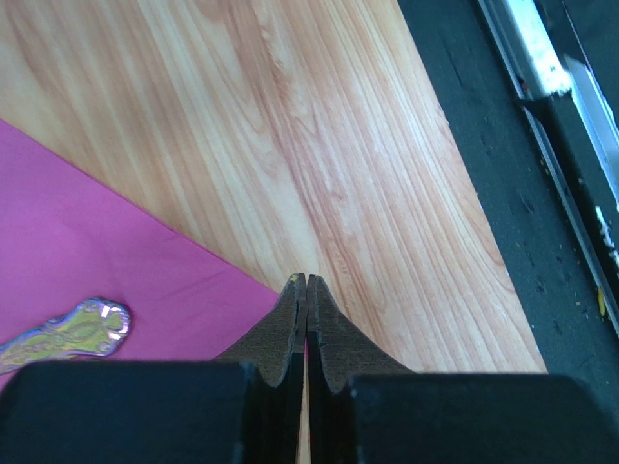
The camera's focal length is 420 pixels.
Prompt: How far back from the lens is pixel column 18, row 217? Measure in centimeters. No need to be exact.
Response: About 19 centimeters.

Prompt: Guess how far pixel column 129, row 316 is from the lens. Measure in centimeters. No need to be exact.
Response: About 19 centimeters.

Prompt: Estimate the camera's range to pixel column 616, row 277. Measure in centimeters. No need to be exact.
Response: About 17 centimeters.

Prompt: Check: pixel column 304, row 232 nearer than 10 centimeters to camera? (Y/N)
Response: N.

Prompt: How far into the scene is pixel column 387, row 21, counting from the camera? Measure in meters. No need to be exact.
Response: About 0.18 meters.

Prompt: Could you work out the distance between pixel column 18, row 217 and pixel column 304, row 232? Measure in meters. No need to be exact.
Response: About 0.13 meters.

